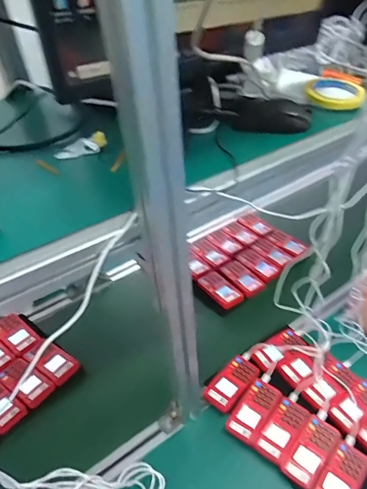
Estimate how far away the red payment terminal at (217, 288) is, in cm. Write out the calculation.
Endpoints: (203, 275), (236, 306)
True size ≈ 11.9 cm
Size in the image = √((236 − 203)² + (306 − 275)²) = 45 px
Focal length ≈ 370 px
Depth = focal length × true size ÷ size in the image = 370 × 11.9 ÷ 45 = 97.8 cm
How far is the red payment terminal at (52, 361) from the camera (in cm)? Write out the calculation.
Endpoints: (34, 346), (71, 377)
True size ≈ 10.9 cm
Size in the image = √((71 − 34)² + (377 − 346)²) = 48 px
Depth = focal length × true size ÷ size in the image = 370 × 10.9 ÷ 48 = 84.0 cm
